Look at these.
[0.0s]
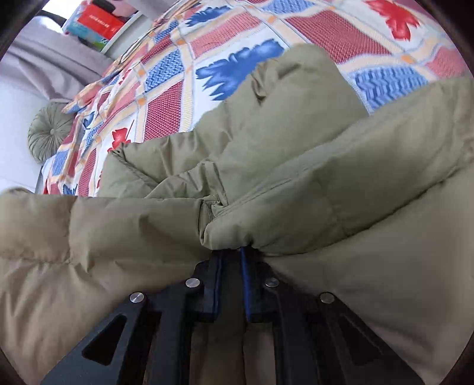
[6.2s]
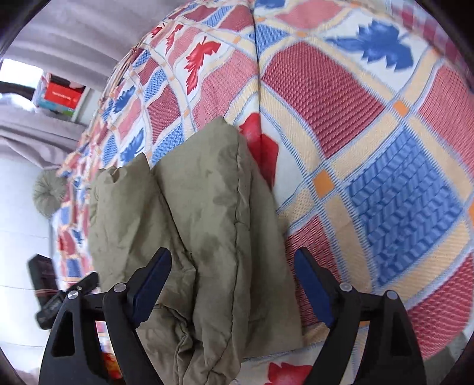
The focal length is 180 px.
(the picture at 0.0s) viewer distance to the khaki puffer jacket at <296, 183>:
8.2 centimetres.
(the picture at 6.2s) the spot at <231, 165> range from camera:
13.8 centimetres.
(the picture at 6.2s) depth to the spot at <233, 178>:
13.5 centimetres.
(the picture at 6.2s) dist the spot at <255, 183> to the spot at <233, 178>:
2.9 centimetres.
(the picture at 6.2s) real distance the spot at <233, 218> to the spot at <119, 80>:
93.6 centimetres.
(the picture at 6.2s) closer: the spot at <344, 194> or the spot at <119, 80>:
The spot at <344, 194>.
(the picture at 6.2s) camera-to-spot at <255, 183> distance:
15.7 centimetres.
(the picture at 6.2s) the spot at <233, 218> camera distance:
12.9 centimetres.
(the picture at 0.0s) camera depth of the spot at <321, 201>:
8.1 centimetres.
